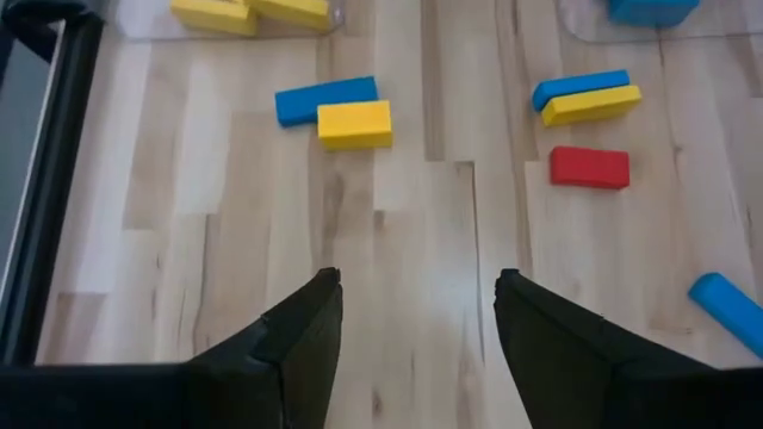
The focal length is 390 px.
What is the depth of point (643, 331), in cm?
30.3
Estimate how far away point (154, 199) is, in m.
0.338
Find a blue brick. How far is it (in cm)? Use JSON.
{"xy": [324, 101], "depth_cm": 34.0}
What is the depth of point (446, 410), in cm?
29.3
